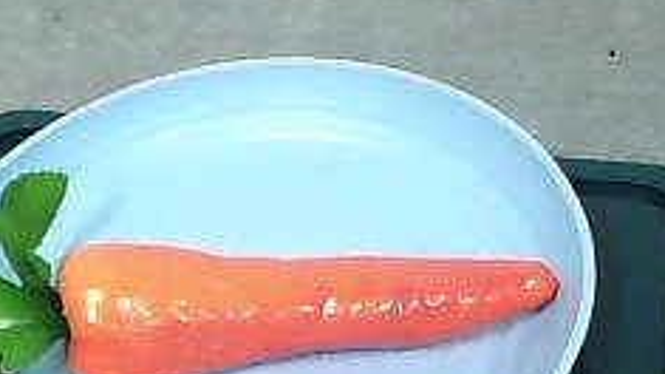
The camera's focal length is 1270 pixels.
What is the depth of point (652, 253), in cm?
38.9
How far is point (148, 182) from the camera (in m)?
0.429
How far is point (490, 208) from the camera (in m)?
0.392
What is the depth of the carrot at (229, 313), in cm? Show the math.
Physical size ≈ 12.7 cm
Endpoints: (63, 313), (519, 313)
Size in pixels = 519 - 63 = 456 px
Distance from the camera = focal length · physical size / size in pixels = 1270 · 12.7 / 456 = 35.4 cm
